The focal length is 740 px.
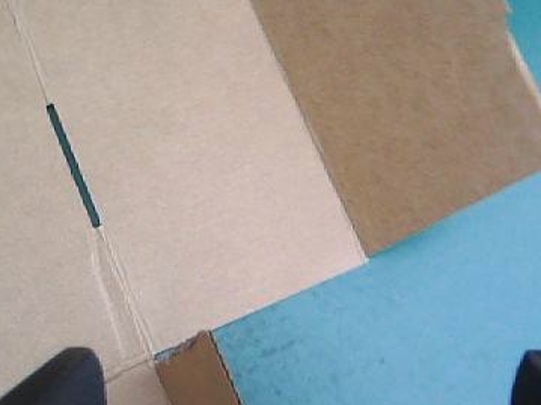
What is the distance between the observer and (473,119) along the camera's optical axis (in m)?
0.292

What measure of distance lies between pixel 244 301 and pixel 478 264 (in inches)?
4.34

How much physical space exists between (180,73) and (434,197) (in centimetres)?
12.9

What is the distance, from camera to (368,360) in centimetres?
32.4

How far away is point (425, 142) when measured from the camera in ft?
1.010

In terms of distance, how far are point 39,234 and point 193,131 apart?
0.079 meters

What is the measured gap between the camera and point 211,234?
1.075 feet

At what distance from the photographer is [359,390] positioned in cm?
32.0

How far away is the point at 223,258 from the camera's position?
326 millimetres

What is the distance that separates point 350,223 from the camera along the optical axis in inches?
13.34

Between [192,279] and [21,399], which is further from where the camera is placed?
[192,279]

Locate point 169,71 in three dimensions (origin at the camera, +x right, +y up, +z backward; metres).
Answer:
(-0.046, 0.060, -0.343)

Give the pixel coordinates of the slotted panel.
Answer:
[165,136]

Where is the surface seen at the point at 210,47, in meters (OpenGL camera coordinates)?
(-0.028, 0.072, -0.349)

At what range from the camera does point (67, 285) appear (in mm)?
314

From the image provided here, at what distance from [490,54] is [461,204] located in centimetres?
6.1

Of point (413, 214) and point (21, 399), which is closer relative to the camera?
point (21, 399)
